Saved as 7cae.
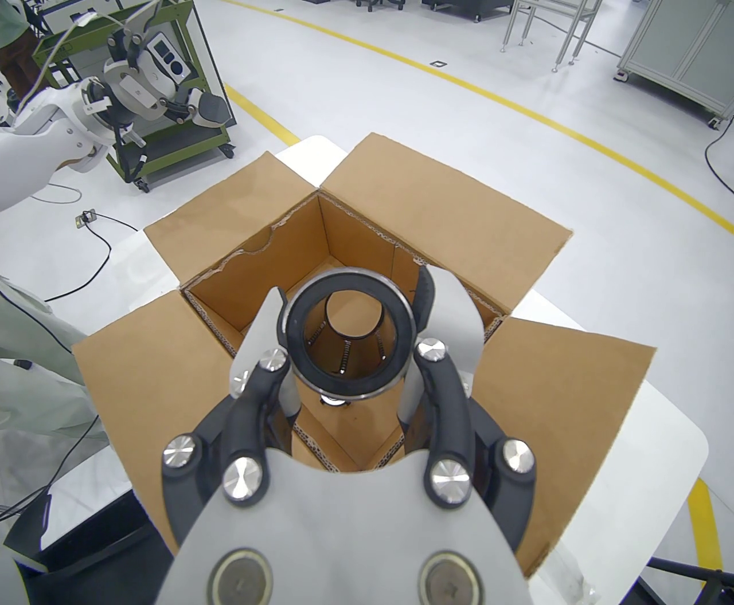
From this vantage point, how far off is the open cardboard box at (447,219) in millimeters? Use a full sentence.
From the viewpoint of this photo, the open cardboard box at (447,219) is 328 mm away.
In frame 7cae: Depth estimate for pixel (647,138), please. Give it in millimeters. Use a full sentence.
From where the picture was taken, pixel (647,138) is about 1619 mm away.
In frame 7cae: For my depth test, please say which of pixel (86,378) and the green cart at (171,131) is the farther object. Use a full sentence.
Between pixel (86,378) and the green cart at (171,131), the object deeper in the scene is the green cart at (171,131).
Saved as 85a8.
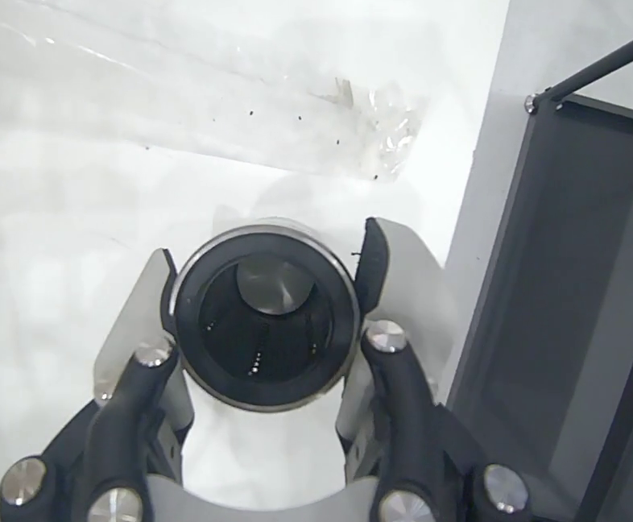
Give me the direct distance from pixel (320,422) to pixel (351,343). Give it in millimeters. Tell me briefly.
Straight-line distance, pixel (320,422) to pixel (351,343): 94 mm.
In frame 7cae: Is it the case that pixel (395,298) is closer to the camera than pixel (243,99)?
Yes
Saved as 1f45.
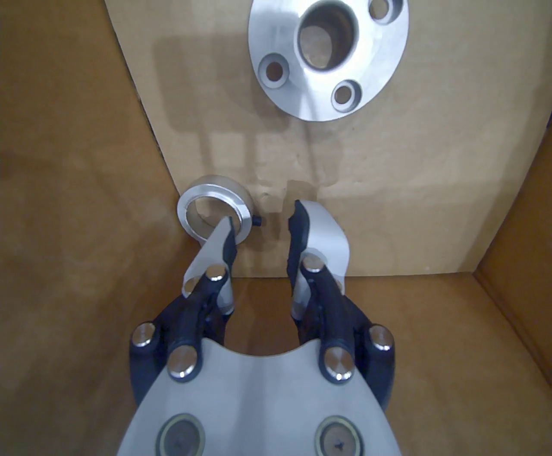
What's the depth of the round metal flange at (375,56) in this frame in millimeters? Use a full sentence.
Measured from the camera, the round metal flange at (375,56) is 68 mm away.
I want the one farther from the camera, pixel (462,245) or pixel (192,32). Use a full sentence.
Of pixel (462,245) and pixel (192,32), the more remote from the camera is pixel (462,245).
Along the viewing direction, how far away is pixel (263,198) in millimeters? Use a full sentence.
The camera sees pixel (263,198) at a depth of 133 mm.
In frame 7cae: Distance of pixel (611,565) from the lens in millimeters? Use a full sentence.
The distance between the lens and pixel (611,565) is 285 mm.
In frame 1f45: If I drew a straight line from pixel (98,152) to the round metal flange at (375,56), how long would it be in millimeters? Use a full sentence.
The real-world distance between pixel (98,152) and the round metal flange at (375,56) is approximately 116 mm.
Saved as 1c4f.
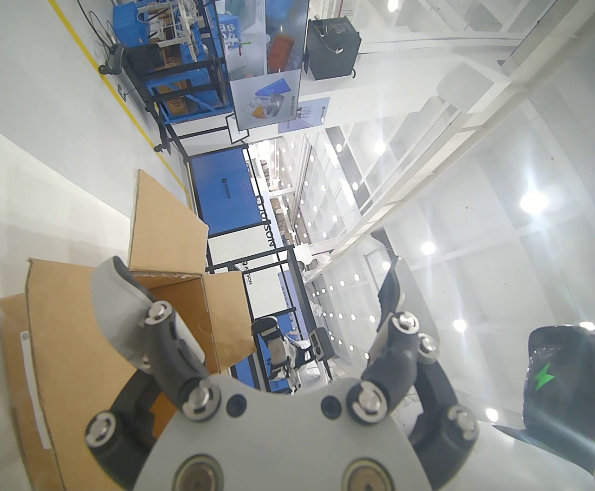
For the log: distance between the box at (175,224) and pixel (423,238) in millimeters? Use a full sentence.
A string stretched from the box at (175,224) to pixel (423,238) would measure 5764 mm.
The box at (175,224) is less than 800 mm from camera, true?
Yes
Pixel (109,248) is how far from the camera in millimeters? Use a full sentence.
Pixel (109,248) lies at roughly 447 mm from the camera.
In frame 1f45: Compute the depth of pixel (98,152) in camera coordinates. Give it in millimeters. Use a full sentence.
The range from the camera to pixel (98,152) is 86 mm.
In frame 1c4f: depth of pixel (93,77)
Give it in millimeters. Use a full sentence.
From the lens, pixel (93,77) is about 1491 mm away.
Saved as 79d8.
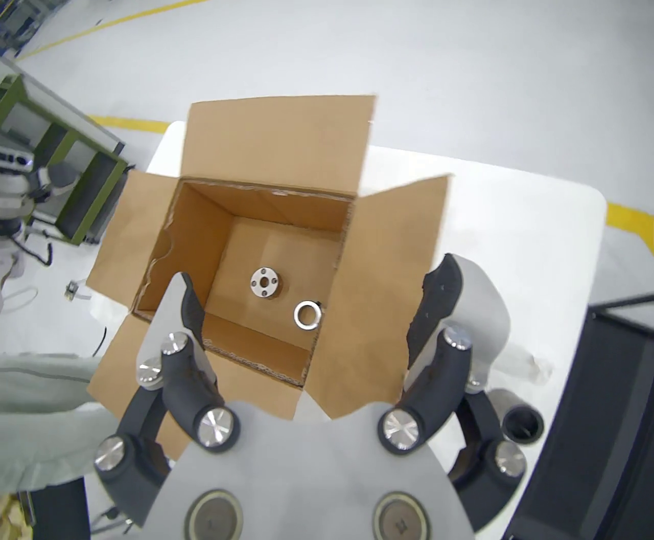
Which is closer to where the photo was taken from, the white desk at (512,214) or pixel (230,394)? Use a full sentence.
Comparing the white desk at (512,214) with pixel (230,394), the nearer to the camera is pixel (230,394).
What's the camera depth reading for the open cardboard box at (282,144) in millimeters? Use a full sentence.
The range from the camera to the open cardboard box at (282,144) is 317 mm.
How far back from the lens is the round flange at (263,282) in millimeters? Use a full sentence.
The camera's distance to the round flange at (263,282) comes out to 466 mm.
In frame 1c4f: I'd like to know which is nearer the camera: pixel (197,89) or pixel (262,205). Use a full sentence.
Of pixel (197,89) and pixel (262,205), the shallower in depth is pixel (197,89).
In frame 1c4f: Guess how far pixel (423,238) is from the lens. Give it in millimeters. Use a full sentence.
Pixel (423,238) sits 5017 mm from the camera.
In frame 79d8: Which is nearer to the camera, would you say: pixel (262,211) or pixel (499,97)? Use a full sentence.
Comparing how far pixel (262,211) and pixel (499,97) are from the camera, the nearer is pixel (262,211).
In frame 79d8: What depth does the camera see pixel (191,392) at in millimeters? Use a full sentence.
Pixel (191,392) lies at roughly 66 mm from the camera.
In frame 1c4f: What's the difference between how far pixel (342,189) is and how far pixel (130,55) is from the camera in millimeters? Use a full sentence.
The depth of pixel (342,189) exceeds that of pixel (130,55) by 4087 mm.
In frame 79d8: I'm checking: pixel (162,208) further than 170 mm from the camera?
Yes
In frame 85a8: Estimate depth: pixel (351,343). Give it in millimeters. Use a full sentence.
The photo places pixel (351,343) at a depth of 98 mm.
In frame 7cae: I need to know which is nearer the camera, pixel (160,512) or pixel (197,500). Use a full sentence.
Between pixel (160,512) and pixel (197,500), the one closer to the camera is pixel (197,500).
